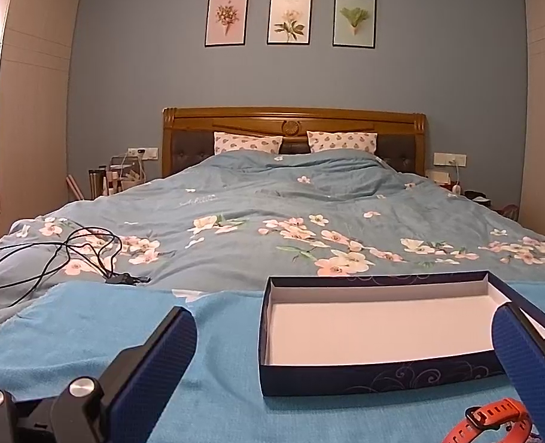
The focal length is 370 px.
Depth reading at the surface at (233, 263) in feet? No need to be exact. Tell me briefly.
Somewhere near 2 feet.
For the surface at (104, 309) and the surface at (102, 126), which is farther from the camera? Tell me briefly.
It would be the surface at (102, 126).
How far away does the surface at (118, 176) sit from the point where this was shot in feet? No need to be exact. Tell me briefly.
It's about 8 feet away.
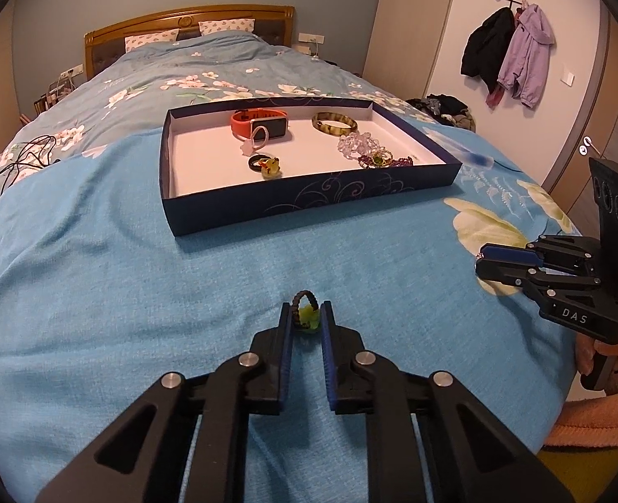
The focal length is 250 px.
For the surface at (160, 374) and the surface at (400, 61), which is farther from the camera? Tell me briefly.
It would be the surface at (400, 61).
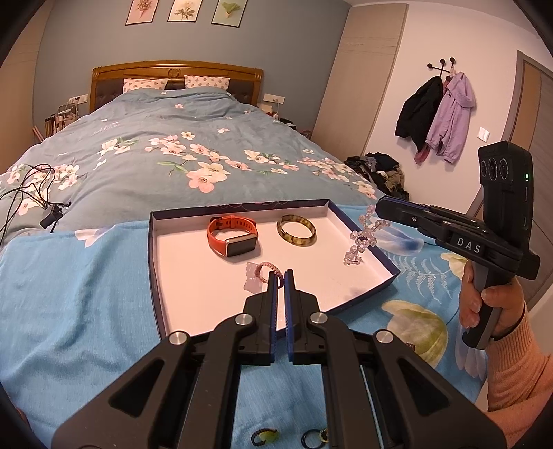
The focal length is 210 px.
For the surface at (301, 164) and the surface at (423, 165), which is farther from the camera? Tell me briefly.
It would be the surface at (423, 165).
